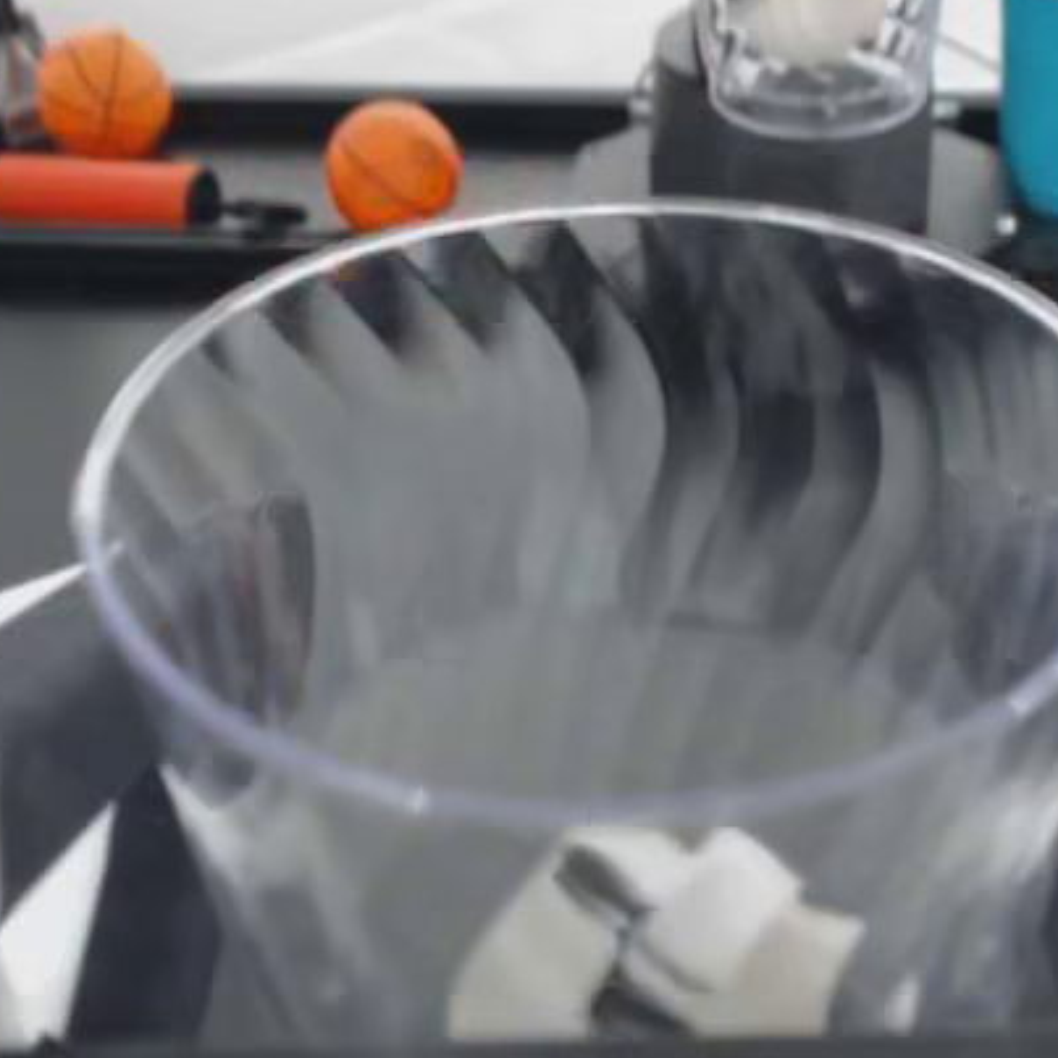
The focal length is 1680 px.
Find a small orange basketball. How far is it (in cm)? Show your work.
Location: (103, 93)
Endpoints: (40, 93), (169, 93)
Span in the image = 169 - 40 = 129 px
Actual span ≈ 6.3 cm
Depth = focal length × actual span / span in the image = 1680 × 6.3 / 129 = 82.0 cm
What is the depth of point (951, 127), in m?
0.856
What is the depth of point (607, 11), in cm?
101.8
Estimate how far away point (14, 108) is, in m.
0.879
